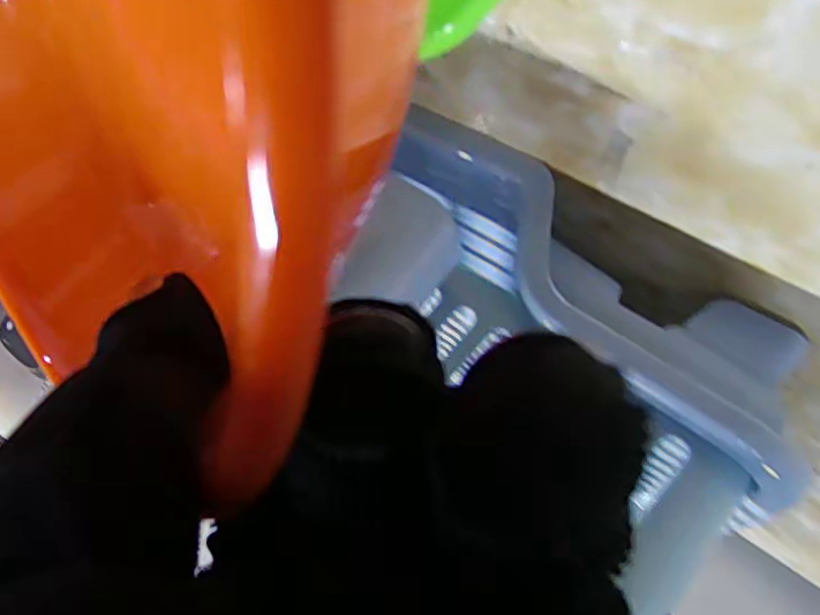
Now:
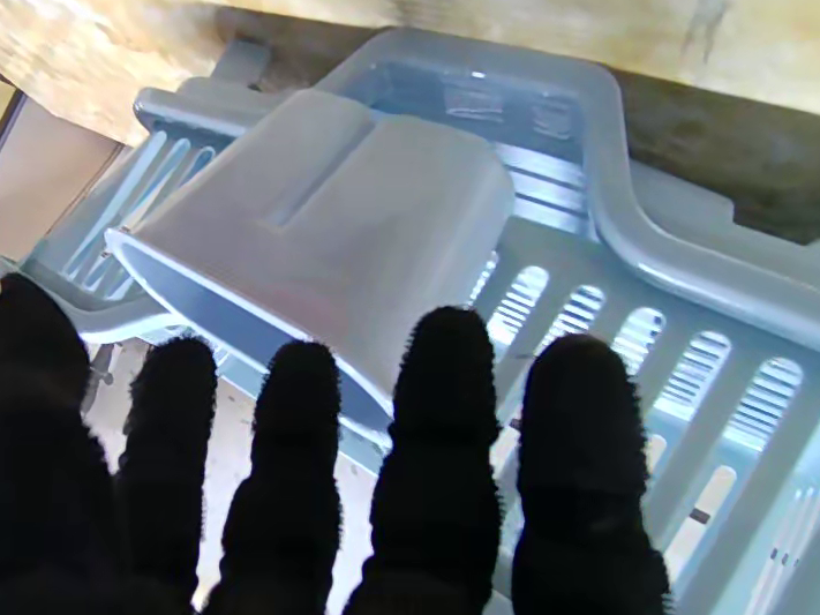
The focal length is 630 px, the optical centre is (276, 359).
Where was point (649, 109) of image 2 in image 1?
[575, 204]
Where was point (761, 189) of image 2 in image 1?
[647, 281]
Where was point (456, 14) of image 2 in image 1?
[444, 100]
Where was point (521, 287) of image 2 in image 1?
[454, 322]
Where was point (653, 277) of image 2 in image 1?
[551, 331]
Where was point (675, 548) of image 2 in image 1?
hidden
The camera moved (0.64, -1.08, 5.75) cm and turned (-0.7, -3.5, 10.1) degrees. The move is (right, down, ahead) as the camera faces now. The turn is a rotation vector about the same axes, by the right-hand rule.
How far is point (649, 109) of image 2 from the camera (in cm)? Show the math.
Match in image 1: (575, 204)
Lens distortion: small
Without the rotation = (575, 204) rotated by (0.7, 3.5, -10.1) degrees = (591, 136)
Parallax in x = 591 - 649 = -58 px
Pixels from centre = 591 - 276 = 315 px
Depth = (focal length * move right - pixels from centre * move ahead) / parallax = (630 * 0.64 - 315 * 5.75) / (-58) = (403.2 - 1811.25) / (-58) = -1408.05 / (-58) = 24.3 cm
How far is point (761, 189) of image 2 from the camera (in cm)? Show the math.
Match in image 1: (647, 281)
Lens distortion: small
Without the rotation = (647, 281) rotated by (0.7, 3.5, -10.1) degrees = (680, 200)
Parallax in x = 680 - 761 = -81 px
Pixels from centre = 680 - 276 = 404 px
Depth = (focal length * move right - pixels from centre * move ahead) / parallax = (630 * 0.64 - 404 * 5.75) / (-81) = (403.2 - 2323) / (-81) = -1919.8 / (-81) = 23.7 cm
